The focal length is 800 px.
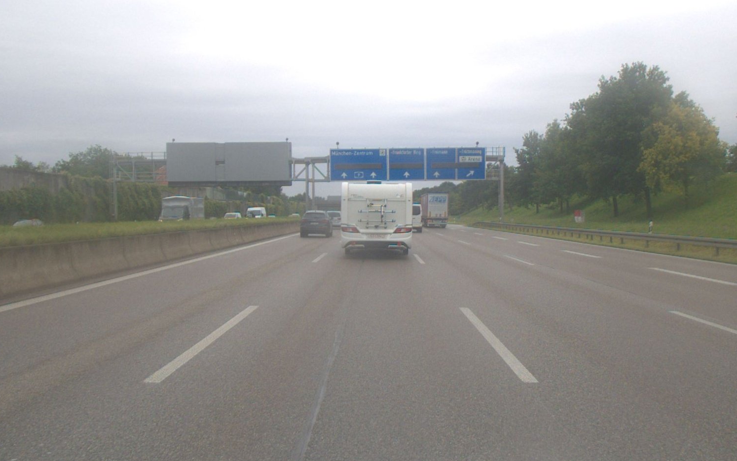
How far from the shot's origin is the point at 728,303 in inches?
567

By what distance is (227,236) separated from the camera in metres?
34.5

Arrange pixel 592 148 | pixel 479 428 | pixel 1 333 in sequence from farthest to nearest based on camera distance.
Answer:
1. pixel 592 148
2. pixel 1 333
3. pixel 479 428

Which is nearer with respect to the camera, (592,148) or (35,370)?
(35,370)

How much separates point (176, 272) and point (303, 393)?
14226mm

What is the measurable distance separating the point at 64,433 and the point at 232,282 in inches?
485

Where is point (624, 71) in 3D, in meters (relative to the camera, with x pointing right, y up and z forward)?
(23.17, 13.66, 71.01)

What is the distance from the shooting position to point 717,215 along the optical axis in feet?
186

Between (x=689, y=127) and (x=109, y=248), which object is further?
(x=689, y=127)

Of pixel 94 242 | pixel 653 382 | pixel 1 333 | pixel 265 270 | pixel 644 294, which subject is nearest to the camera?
pixel 653 382

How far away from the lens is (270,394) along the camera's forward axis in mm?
6850

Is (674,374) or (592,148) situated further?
(592,148)

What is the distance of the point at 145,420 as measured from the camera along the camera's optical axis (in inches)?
234

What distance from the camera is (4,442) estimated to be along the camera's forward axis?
5.40m

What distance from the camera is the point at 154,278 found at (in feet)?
60.4

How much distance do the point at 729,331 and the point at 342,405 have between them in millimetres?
6670

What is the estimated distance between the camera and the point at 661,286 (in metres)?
17.8

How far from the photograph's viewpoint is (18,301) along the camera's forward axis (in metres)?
13.4

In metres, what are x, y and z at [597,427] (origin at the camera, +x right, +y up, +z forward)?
(1.69, -1.39, 5.87)

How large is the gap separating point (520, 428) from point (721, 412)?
1788 mm

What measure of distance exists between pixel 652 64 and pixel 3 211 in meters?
61.3

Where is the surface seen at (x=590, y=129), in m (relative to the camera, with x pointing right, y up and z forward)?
(20.83, 9.02, 74.00)

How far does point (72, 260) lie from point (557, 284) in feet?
35.0
